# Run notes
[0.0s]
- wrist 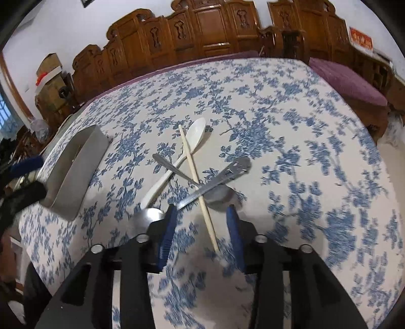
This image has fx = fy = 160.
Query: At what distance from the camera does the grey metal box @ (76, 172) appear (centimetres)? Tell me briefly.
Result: I'd estimate 21.7 cm.
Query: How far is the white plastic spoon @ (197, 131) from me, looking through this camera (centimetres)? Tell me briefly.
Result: The depth is 22.8 cm.
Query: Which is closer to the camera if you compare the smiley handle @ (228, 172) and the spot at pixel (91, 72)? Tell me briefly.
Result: The smiley handle @ (228, 172), I think.
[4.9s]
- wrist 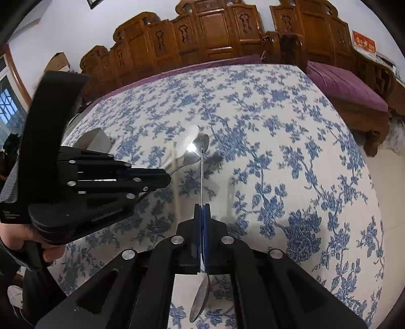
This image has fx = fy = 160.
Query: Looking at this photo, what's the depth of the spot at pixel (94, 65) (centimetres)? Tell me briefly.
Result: Estimated at 116.8 cm.
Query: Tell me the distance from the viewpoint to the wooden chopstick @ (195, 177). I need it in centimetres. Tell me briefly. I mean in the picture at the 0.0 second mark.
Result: Its depth is about 19.5 cm.
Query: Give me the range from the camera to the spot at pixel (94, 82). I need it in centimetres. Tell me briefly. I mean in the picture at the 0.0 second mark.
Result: Close to 122.9 cm.
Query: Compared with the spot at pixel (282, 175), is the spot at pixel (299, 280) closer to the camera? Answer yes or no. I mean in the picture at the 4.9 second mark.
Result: Yes
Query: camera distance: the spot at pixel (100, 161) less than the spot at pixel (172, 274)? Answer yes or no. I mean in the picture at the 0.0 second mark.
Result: No
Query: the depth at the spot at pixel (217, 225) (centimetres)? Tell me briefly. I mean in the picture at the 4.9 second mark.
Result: Depth: 9.8 cm.
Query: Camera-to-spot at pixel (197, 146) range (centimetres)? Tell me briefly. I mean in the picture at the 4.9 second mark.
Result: Roughly 18.2 cm.
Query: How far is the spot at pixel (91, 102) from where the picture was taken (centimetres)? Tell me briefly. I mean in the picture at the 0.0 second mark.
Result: Approximately 122.7 cm.
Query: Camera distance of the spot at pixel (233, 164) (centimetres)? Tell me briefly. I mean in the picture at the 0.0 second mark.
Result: The camera is 19.2 cm from the spot at pixel (233, 164).
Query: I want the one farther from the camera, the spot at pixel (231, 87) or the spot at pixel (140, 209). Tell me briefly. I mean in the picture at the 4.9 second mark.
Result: That's the spot at pixel (231, 87).
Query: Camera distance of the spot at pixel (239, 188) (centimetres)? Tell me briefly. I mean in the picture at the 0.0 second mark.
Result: 17.1 cm or so.
